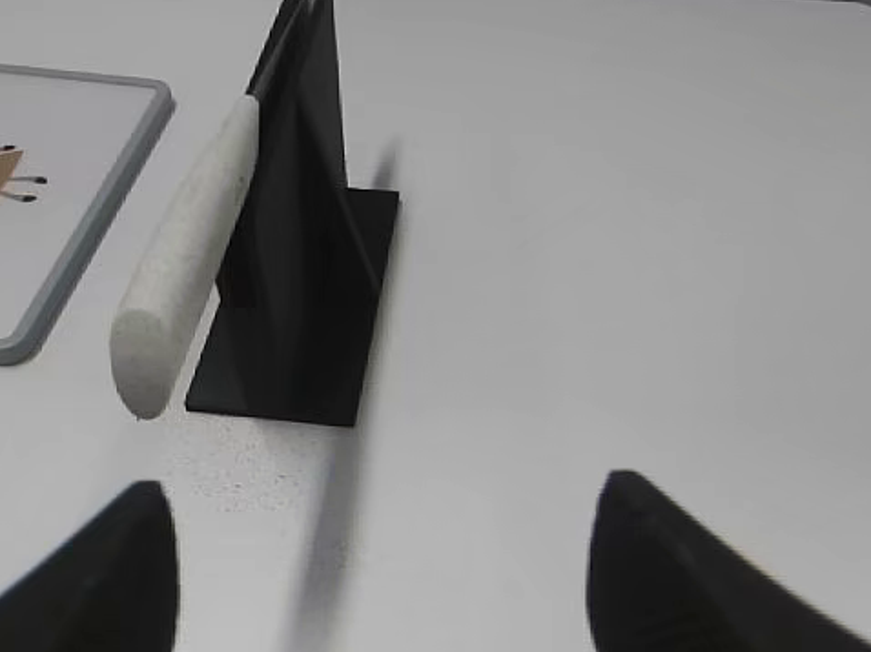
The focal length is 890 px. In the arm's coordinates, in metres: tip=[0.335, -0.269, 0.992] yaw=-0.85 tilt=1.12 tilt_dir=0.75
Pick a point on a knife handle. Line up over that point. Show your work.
Knife handle: at (157, 321)
Where the gripper would land: below the picture
Gap right in the picture ≈ -0.066 m
Gap up in the picture ≈ 0.111 m
Picture right, in the arm's axes = (cos(yaw), sin(yaw)) = (cos(-0.85), sin(-0.85)) = (0.660, -0.751)
Picture up, in the arm's axes = (-sin(yaw), cos(yaw)) = (0.751, 0.660)
Move = gap right × picture right + gap up × picture up = -0.066 × (0.660, -0.751) + 0.111 × (0.751, 0.660) = (0.040, 0.123) m
New position = tip + move = (0.335, -0.269) + (0.040, 0.123) = (0.375, -0.146) m
Length of the move = √(0.040² + 0.123²) = 0.129 m
Lined up already (within 0.02 m)? 0.129 ≥ 0.02, so no
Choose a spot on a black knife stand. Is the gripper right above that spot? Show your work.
Black knife stand: at (303, 275)
Where the gripper would land: below the picture
Gap right in the picture ≈ -0.042 m
Gap up in the picture ≈ 0.226 m
Picture right, in the arm's axes = (cos(yaw), sin(yaw)) = (cos(-0.85), sin(-0.85)) = (0.660, -0.751)
Picture up, in the arm's axes = (-sin(yaw), cos(yaw)) = (0.751, 0.660)
Move = gap right × picture right + gap up × picture up = -0.042 × (0.660, -0.751) + 0.226 × (0.751, 0.660) = (0.142, 0.181) m
New position = tip + move = (0.335, -0.269) + (0.142, 0.181) = (0.477, -0.088) m
Length of the move = √(0.142² + 0.181²) = 0.230 m
Lined up (within 0.02 m)? 0.230 ≥ 0.02, so no
